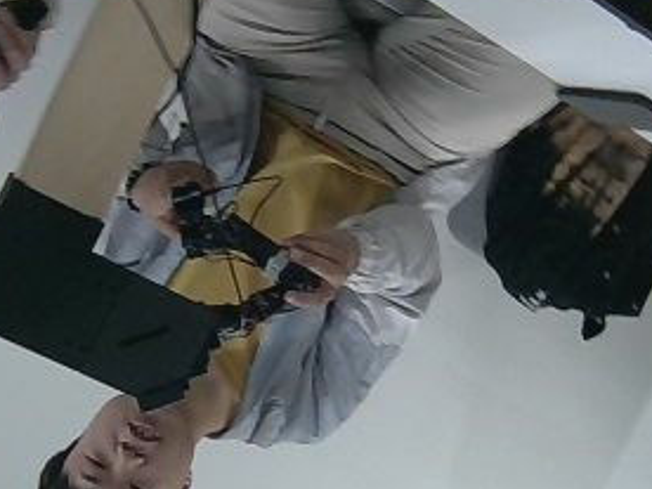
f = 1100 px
Who's closer to the camera, pixel (x=275, y=1) or pixel (x=180, y=322)?
Options: pixel (x=275, y=1) | pixel (x=180, y=322)
pixel (x=180, y=322)
Who's closer to the camera, pixel (x=105, y=57) or pixel (x=424, y=121)?
Options: pixel (x=105, y=57) | pixel (x=424, y=121)
pixel (x=105, y=57)
Who's closer to the camera, pixel (x=265, y=38) or pixel (x=57, y=331)?
Options: pixel (x=57, y=331) | pixel (x=265, y=38)
pixel (x=57, y=331)
depth of pixel (x=185, y=15)
Options: 0.158 m | 1.153 m | 0.306 m | 0.594 m
1.153 m
